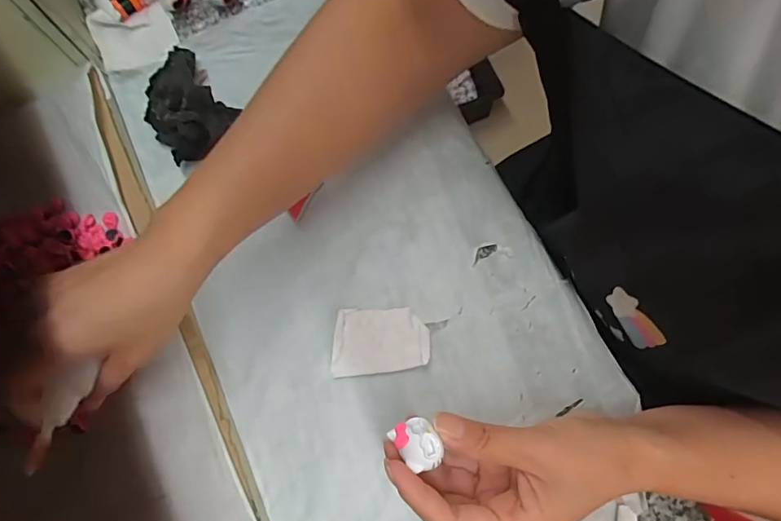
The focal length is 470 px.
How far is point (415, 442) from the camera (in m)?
0.221
